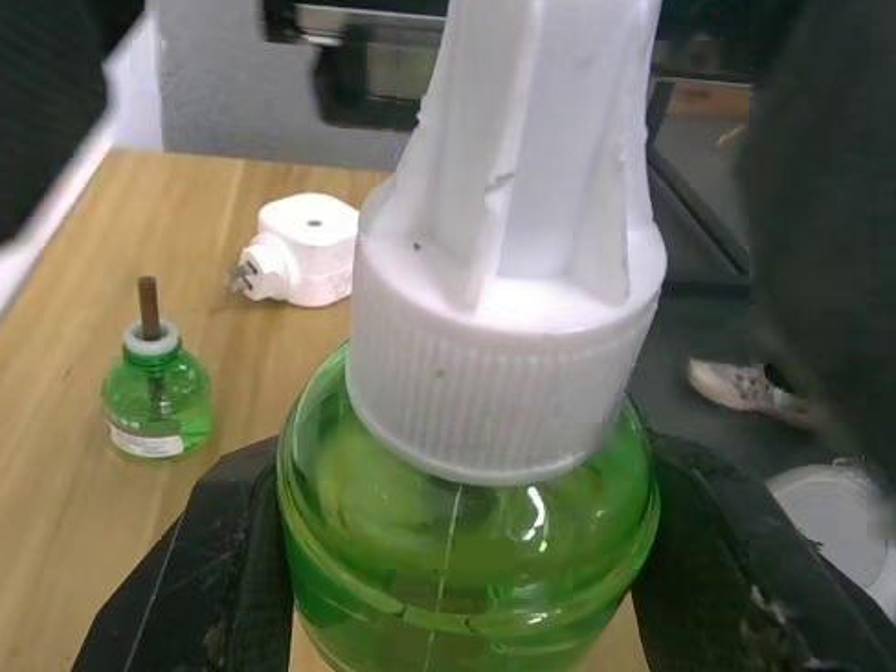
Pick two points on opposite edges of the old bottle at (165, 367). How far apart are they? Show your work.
Physical size ≈ 3.5 cm
Endpoints: (111, 367), (204, 367)
Size in pixels = 204 - 111 = 93 px
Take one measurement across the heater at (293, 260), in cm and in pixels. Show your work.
Physical size ≈ 6.3 cm
Endpoints: (288, 303), (301, 194)
Size in pixels = √((301 - 288)² + (303 - 194)²) = 110 px
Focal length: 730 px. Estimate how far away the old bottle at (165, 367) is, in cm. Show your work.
Depth = focal length · physical size / size in pixels = 730 · 3.5 / 93 = 27.5 cm
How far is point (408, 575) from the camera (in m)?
0.067
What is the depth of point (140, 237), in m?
0.440
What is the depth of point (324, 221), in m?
0.392
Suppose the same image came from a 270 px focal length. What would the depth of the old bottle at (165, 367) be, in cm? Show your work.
Depth = focal length · physical size / size in pixels = 270 · 3.5 / 93 = 10.2 cm
